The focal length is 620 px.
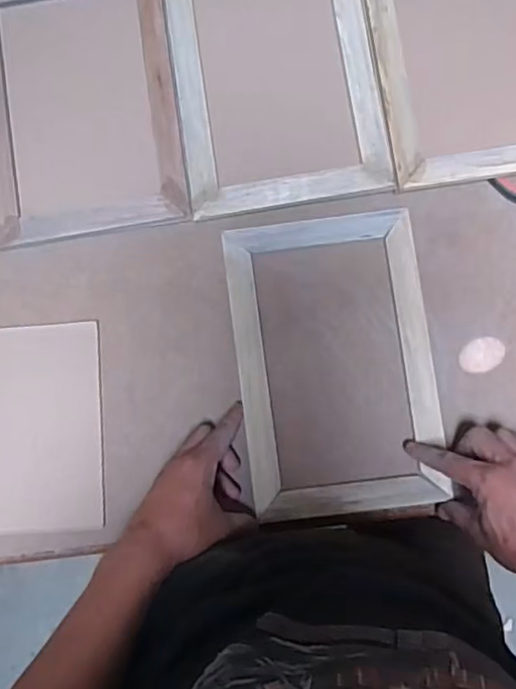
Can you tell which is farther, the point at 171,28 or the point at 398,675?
the point at 171,28

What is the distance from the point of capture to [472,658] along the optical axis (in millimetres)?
354

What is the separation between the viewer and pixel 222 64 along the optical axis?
0.673 meters

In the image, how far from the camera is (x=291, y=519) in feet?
1.998

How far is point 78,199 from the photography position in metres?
0.651

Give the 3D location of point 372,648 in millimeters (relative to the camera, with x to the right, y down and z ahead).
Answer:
(67, 178, 366)

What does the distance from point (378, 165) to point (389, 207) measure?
0.142 feet

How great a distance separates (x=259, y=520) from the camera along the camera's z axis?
606 mm

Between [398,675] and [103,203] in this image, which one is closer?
[398,675]

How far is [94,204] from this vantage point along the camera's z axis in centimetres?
65.1

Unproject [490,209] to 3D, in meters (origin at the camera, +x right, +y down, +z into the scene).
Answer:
(0.239, -0.139, 0.651)

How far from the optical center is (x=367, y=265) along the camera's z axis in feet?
2.126

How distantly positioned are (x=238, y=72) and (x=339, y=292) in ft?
0.854

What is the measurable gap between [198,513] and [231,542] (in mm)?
48

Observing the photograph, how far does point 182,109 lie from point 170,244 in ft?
0.479

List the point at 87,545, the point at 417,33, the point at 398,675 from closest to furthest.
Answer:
the point at 398,675
the point at 87,545
the point at 417,33

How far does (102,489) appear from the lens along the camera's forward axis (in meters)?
0.620

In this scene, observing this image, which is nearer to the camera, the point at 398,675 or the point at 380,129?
the point at 398,675

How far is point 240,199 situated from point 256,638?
0.423 metres

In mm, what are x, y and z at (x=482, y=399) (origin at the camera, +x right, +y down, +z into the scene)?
(225, 56, 630)

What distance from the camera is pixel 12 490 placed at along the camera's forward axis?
0.634 m

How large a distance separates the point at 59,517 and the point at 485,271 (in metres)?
0.499

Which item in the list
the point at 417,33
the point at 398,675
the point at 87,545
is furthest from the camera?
the point at 417,33
